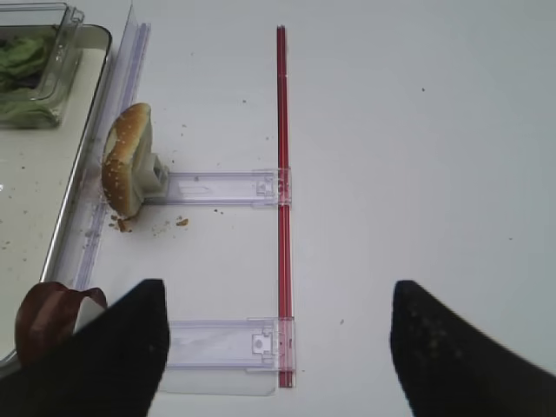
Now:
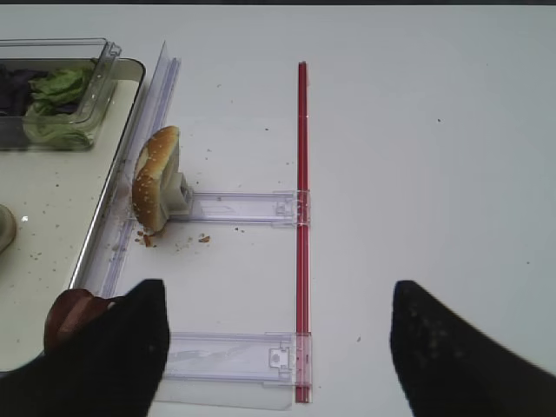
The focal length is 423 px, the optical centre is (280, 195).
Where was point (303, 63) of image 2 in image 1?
[282, 28]
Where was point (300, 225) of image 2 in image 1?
[281, 205]
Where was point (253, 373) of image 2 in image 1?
[236, 360]
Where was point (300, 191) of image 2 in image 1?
[280, 169]
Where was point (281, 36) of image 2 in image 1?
out of view
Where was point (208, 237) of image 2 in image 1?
[185, 220]
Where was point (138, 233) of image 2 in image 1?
[112, 217]
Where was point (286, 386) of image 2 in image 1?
[269, 371]
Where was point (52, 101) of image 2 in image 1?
[12, 74]
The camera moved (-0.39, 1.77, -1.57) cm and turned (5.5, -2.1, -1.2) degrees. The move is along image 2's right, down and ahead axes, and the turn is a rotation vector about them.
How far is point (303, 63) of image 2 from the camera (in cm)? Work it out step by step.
Same point in image 1: (282, 28)
Lens distortion: small
Without the rotation = (282, 28) rotated by (-5.5, 2.1, 1.2) degrees = (300, 73)
Parallax in y = 73 - 63 = 10 px
Pixels from centre = 73 - 195 = -122 px
Depth = (focal length * move down - pixels from centre * move ahead) / parallax = (423 * 1.77 - (-122) * (-1.57)) / 10 = (748.71 - 191.54) / 10 = 557.17 / 10 = 55.7 cm
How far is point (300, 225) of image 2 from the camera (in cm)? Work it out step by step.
Same point in image 1: (281, 205)
Lens distortion: small
Without the rotation = (281, 205) rotated by (-5.5, 2.1, 1.2) degrees = (296, 246)
Parallax in y = 246 - 225 = 21 px
Pixels from centre = 246 - 195 = 51 px
Depth = (focal length * move down - pixels from centre * move ahead) / parallax = (423 * 1.77 - 51 * (-1.57)) / 21 = (748.71 - (-80.07)) / 21 = 828.78 / 21 = 39.5 cm
